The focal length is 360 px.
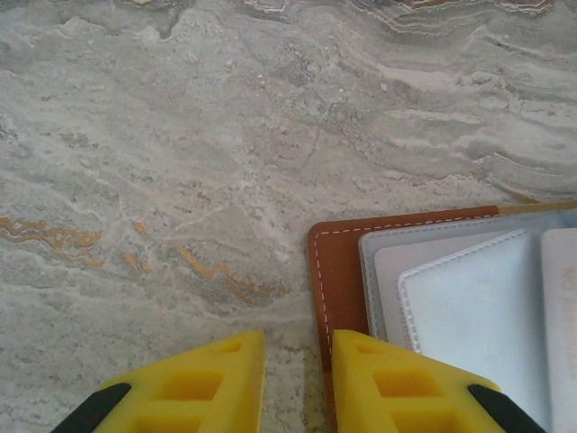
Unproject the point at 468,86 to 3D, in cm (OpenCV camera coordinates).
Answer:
(6.1, -4.5, 12.1)

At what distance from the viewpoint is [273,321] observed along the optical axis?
98mm

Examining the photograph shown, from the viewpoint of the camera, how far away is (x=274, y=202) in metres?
0.105

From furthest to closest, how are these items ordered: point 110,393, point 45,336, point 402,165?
point 402,165 > point 45,336 > point 110,393

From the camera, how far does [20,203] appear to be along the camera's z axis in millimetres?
97

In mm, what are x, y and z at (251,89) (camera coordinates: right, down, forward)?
(-13, -40, 112)

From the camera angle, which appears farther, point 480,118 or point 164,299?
point 480,118

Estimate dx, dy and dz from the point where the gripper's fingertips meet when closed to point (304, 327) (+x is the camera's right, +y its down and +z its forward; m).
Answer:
(0.002, -0.004, 0.005)

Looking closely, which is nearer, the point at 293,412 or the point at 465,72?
the point at 293,412

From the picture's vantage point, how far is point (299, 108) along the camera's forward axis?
112 millimetres

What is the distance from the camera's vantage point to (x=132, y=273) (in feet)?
0.316

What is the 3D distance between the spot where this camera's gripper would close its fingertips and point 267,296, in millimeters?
17

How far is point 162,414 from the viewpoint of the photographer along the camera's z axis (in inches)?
2.25

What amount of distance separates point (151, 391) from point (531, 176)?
12.6 cm

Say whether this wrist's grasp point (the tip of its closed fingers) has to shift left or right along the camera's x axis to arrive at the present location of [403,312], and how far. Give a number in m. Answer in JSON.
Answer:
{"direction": "right", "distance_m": 0.028}

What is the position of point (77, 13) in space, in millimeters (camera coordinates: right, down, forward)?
(-68, -65, 111)

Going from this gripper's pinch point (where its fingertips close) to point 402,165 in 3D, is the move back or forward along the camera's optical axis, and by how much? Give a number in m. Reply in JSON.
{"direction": "forward", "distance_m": 0.019}

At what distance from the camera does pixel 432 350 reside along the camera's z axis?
0.309 ft

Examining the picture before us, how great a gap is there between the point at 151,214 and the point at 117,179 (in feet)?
0.048

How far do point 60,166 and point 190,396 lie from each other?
74mm

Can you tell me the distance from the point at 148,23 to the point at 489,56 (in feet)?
0.386

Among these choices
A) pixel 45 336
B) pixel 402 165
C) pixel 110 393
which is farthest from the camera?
pixel 402 165

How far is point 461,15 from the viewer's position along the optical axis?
0.127 metres

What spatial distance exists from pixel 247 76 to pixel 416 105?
57 mm

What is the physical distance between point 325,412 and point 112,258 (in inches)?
2.81

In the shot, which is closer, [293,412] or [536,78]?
[293,412]

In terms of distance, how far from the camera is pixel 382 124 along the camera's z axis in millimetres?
114
